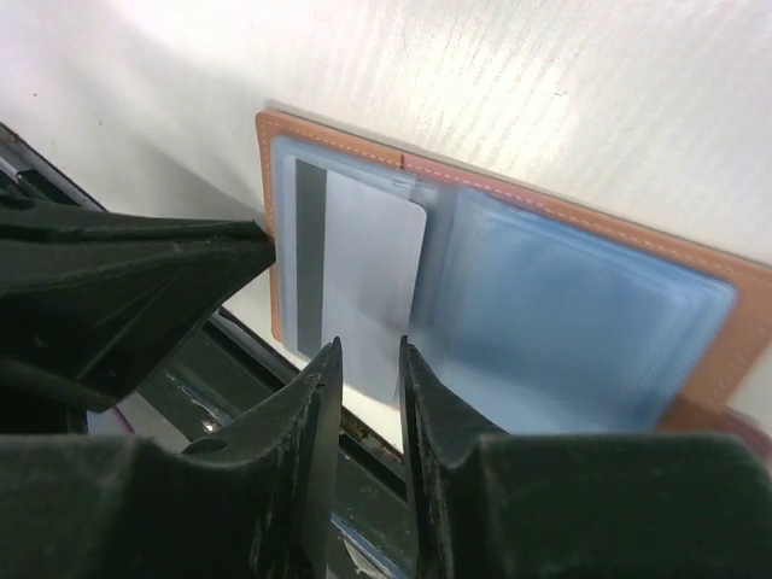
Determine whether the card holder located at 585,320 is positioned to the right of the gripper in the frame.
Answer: Yes.
